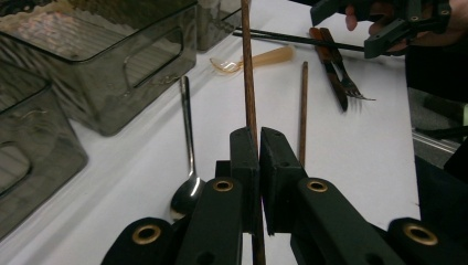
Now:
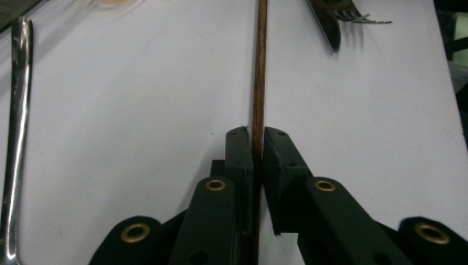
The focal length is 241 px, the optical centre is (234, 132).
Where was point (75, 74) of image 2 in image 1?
[210, 105]
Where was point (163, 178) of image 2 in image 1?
hidden
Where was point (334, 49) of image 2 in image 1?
[344, 110]
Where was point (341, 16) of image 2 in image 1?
[349, 93]
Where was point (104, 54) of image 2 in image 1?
[222, 98]
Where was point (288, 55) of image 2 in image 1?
[318, 110]
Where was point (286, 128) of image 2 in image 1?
[316, 145]
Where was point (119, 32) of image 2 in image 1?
[229, 88]
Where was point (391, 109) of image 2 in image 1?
[374, 144]
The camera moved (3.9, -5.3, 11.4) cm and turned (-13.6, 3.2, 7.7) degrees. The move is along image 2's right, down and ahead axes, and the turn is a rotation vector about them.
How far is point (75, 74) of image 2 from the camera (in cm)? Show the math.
Match in image 1: (210, 105)
Lens distortion: small
Corrected for the turn = (210, 105) rotated by (13.6, -3.2, -7.7) degrees = (187, 49)
Parallax in x = 187 - 75 = 112 px
Pixels from centre = 187 - 234 = -47 px
Depth = (focal length · move right - pixels from centre · move ahead) / parallax = (241 · 3.9 - (-47) · 11.4) / 112 = (939.9 - (-535.8)) / 112 = 1475.7 / 112 = 13.2 cm
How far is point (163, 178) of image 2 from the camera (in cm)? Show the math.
Match in image 1: hidden, so can't triangulate
Estimated depth ≈ 10.8 cm
